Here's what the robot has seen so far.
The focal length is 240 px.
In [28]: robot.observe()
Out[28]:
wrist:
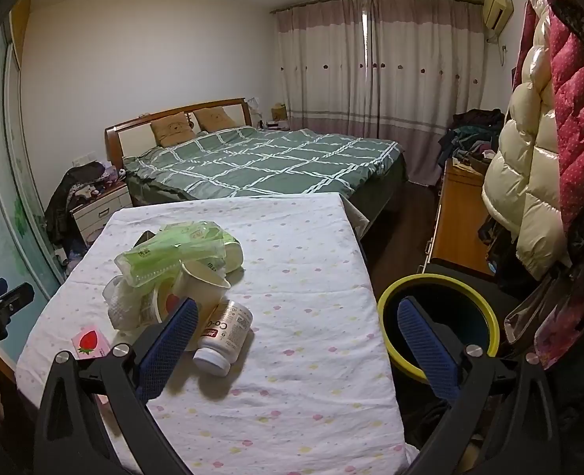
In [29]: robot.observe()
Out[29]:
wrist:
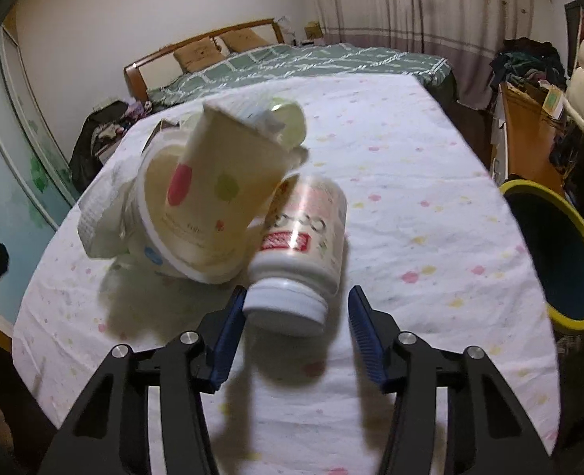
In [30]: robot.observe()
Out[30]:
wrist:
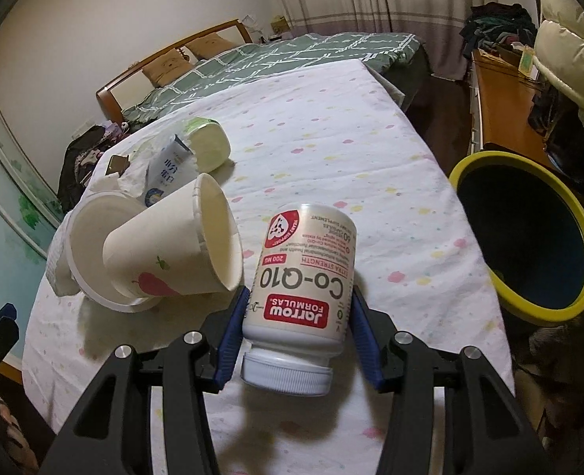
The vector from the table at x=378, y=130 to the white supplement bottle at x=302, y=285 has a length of 0.2 meters.
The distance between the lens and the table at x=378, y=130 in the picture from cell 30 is 0.2 meters.
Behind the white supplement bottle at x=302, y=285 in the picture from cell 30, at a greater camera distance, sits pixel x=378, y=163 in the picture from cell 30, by 0.1 meters.
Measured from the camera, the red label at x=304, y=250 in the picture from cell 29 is 0.1 meters away.
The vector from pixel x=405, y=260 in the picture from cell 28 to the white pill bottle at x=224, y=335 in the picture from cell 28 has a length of 1.6 meters.
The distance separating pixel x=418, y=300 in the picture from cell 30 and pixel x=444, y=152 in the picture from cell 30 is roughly 1.6 meters.
